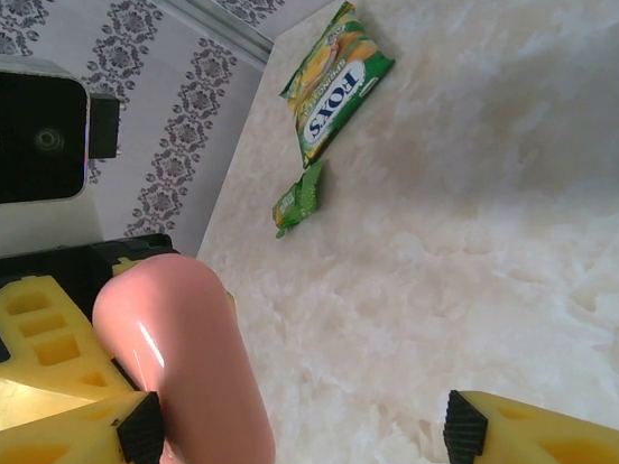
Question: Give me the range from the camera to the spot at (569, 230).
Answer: About 9.3in

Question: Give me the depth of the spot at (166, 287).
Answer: About 3.6in

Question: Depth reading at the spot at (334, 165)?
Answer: About 17.7in

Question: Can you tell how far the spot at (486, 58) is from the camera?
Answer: About 13.0in

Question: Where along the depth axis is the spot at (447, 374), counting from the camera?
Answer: About 10.4in

